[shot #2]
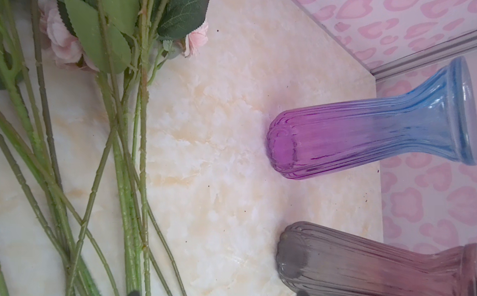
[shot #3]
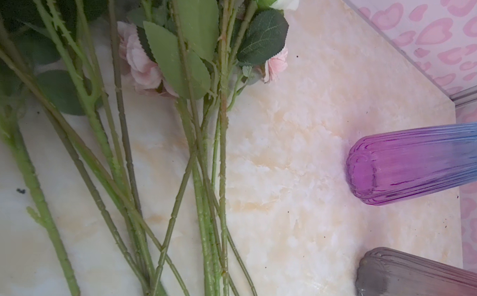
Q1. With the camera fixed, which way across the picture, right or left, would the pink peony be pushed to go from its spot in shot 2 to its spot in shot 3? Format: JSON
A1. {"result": "right"}

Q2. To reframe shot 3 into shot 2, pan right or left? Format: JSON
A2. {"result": "right"}

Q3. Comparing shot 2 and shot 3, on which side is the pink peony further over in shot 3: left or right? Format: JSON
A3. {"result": "right"}

